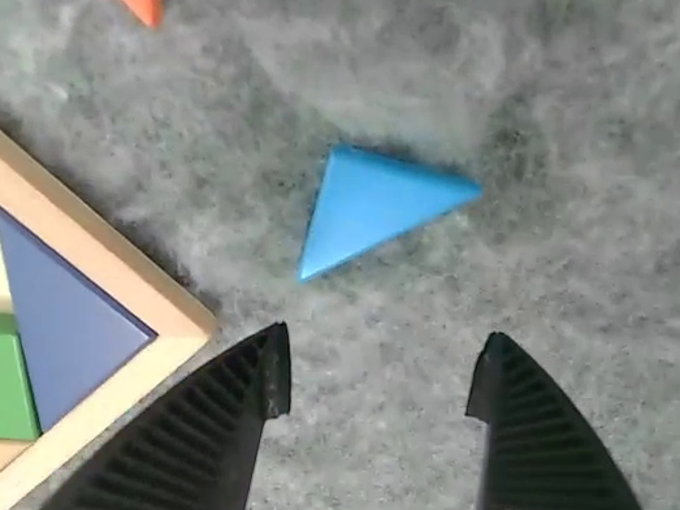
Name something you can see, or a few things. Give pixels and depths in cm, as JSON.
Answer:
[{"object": "blue triangle", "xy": [380, 207], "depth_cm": 13.1}, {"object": "tray", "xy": [95, 243], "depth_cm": 13.5}]

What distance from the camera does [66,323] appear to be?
0.472ft

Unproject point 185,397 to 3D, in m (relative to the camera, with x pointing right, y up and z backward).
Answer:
(-0.027, -0.024, -0.101)

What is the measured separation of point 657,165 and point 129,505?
125mm

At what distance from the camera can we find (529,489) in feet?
0.275

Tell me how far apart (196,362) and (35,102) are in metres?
0.076

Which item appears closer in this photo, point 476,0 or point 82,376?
point 476,0

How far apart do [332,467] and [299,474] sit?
1.0cm

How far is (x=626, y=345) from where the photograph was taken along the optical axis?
0.500 ft

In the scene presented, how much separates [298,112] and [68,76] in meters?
0.050

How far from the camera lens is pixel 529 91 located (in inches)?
4.97

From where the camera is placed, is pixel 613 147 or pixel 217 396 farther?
pixel 613 147

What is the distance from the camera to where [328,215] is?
0.132m

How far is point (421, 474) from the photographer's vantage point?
0.575 feet

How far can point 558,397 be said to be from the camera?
0.103 m

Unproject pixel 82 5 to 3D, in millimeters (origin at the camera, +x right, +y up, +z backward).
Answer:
(-53, 51, -120)

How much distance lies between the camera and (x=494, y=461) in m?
0.089
